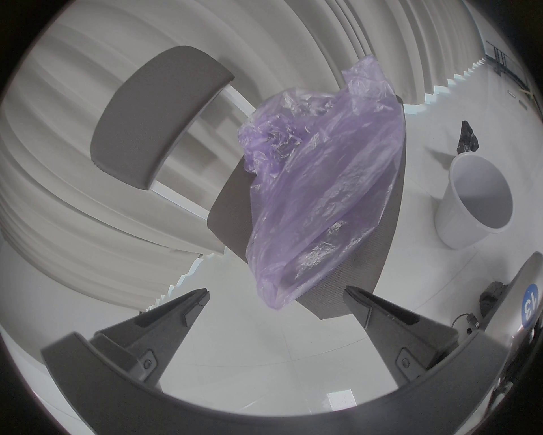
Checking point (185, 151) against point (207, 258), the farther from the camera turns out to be point (207, 258).
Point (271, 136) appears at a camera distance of 218 millimeters.
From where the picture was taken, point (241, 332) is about 627 millimeters away.
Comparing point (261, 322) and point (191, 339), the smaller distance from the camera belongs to point (261, 322).
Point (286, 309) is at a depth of 565 millimeters.
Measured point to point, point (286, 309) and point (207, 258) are 764 millimeters apart.
